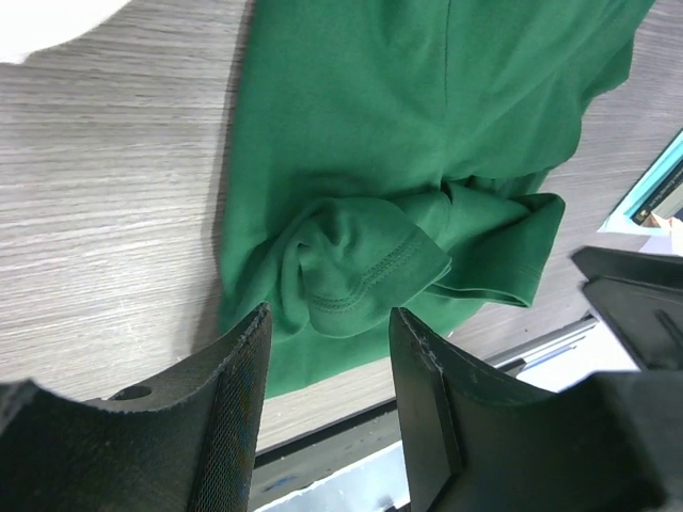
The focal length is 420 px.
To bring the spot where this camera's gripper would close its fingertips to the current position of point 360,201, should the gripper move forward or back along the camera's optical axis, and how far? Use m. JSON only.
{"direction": "forward", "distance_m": 0.051}

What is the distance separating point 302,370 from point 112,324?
0.116 meters

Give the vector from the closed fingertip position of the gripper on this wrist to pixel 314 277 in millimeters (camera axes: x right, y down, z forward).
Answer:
(-9, -9, 42)

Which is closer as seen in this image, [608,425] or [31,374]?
[608,425]

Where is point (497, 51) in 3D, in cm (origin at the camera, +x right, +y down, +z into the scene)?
(7.1, -9.4, 18.9)

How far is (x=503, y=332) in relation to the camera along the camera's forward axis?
52.7cm

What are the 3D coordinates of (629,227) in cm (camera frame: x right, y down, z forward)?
(34.2, -3.7, 49.5)

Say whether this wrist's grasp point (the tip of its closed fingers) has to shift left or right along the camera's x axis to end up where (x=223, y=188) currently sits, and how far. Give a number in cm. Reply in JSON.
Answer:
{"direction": "left", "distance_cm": 5.1}

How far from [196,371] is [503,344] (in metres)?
0.539

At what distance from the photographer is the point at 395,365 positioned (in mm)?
131

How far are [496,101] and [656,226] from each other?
15.55 inches

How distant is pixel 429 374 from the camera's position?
0.086 meters

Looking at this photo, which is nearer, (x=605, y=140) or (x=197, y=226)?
(x=197, y=226)

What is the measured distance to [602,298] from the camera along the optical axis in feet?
0.754

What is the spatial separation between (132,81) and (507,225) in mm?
226

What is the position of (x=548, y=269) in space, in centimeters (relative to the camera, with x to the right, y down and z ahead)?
(22.6, 1.2, 45.9)

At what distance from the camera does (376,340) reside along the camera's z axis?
29.2cm

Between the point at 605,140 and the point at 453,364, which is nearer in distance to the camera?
the point at 453,364

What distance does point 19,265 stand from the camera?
16.5 centimetres

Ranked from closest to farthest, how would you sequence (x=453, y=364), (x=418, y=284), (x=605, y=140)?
1. (x=453, y=364)
2. (x=418, y=284)
3. (x=605, y=140)

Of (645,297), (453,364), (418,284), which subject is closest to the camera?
(453,364)

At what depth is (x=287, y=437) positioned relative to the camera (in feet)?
1.334

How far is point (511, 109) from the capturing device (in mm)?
222

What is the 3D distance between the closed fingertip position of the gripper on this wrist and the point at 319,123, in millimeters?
81

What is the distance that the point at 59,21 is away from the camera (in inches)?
4.48

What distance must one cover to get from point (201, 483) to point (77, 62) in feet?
0.436

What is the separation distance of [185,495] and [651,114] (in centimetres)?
42.5
